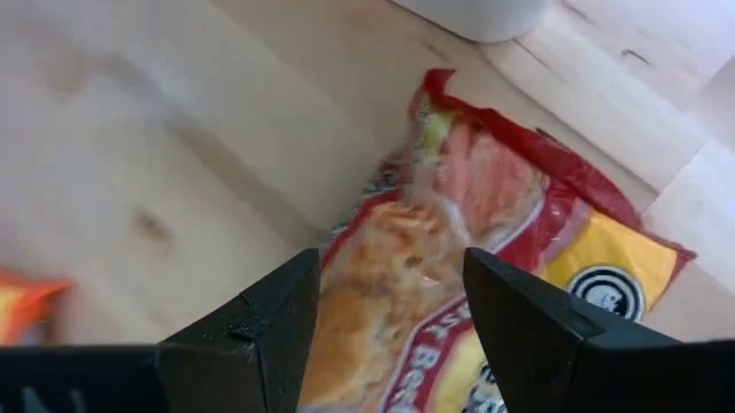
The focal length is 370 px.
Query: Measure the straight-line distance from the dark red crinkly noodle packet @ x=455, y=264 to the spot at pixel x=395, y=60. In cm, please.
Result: about 9.4 centimetres
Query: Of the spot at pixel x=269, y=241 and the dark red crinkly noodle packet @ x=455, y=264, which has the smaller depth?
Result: the dark red crinkly noodle packet @ x=455, y=264
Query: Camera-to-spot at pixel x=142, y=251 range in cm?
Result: about 16.3 centimetres
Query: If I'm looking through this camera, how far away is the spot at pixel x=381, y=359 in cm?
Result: about 11.1 centimetres
